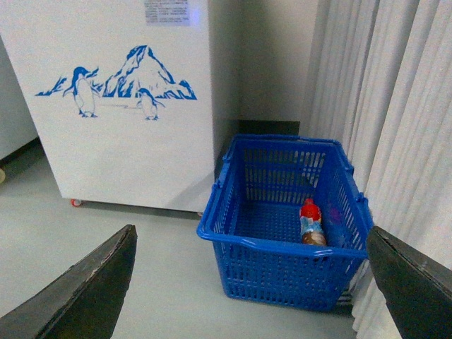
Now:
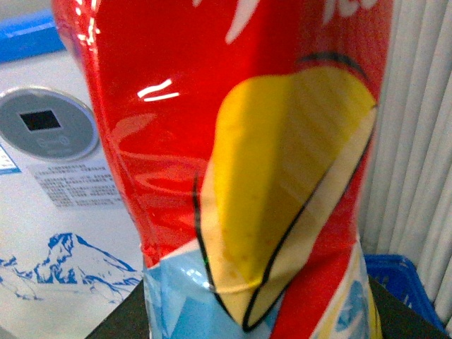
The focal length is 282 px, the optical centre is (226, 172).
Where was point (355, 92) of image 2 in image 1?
out of view
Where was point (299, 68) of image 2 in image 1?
out of view
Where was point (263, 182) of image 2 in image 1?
out of view
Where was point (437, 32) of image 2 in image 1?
out of view
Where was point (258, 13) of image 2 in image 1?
out of view
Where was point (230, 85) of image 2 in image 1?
out of view
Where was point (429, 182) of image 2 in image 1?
[436, 108]
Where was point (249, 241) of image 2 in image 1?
out of view
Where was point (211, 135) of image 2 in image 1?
out of view
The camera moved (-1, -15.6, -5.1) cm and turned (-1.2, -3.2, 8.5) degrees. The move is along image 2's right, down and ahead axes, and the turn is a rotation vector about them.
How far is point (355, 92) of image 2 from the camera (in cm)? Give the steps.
In image 1: out of view, so can't triangulate
Estimated depth ≈ 7.0 cm
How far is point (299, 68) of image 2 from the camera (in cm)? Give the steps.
In image 1: out of view, so can't triangulate
Estimated depth ≈ 5.8 cm
